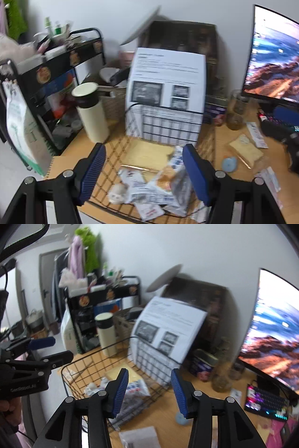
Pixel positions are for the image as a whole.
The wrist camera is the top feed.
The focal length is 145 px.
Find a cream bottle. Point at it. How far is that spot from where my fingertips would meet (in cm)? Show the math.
Where the fingertips would meet: pixel (142, 143), depth ≈ 13.1 cm
Cream bottle: pixel (93, 114), depth ≈ 35.8 cm
Forward = object depth - fingertip depth = 35.8 - 13.1 = 22.7 cm
Right of the fingertips ≈ -12.8 cm
Down from the fingertips ≈ -1.0 cm
Distance = √(forward² + right² + down²) = √(22.7² + (-12.8)² + (-1.0)²) = 26.1 cm
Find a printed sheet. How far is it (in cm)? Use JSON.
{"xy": [167, 84], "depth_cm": 39.4}
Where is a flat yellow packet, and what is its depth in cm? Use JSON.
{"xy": [147, 154], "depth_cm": 33.0}
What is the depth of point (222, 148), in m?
0.377
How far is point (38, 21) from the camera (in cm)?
67.0
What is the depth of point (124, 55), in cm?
63.9
